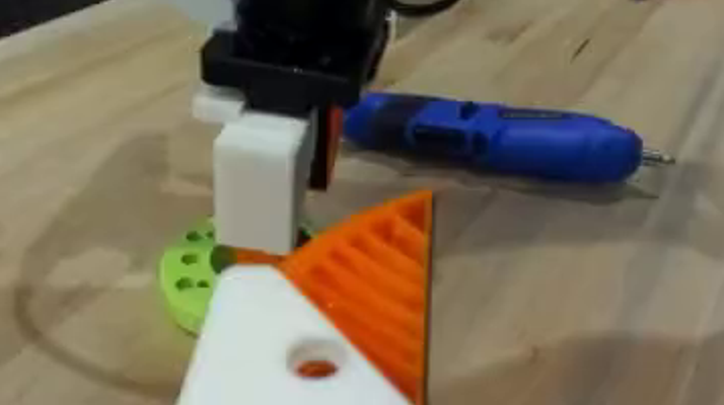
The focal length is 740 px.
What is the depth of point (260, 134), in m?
0.289
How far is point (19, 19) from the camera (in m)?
1.849
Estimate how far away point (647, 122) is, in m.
0.578
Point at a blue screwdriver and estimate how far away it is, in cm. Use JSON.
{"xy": [499, 138], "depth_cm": 48.3}
